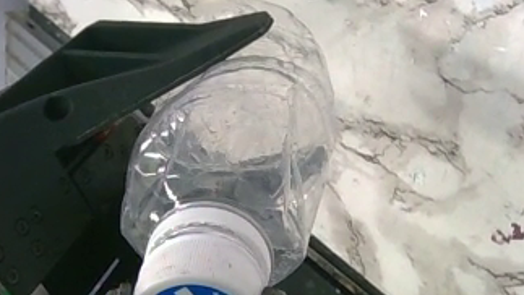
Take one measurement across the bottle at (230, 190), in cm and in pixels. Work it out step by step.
True size ≈ 5.4 cm
Endpoints: (131, 162), (313, 215)
Size in the image = √((313 − 131)² + (215 − 162)²) = 190 px
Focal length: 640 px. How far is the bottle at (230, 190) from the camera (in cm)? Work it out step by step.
Distance from the camera = focal length × true size / size in the image = 640 × 5.4 / 190 = 18.2 cm
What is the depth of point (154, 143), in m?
0.175
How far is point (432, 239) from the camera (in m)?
0.388
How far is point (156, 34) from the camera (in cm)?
24.4
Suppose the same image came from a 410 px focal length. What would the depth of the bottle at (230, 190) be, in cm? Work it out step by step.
Distance from the camera = focal length × true size / size in the image = 410 × 5.4 / 190 = 11.7 cm
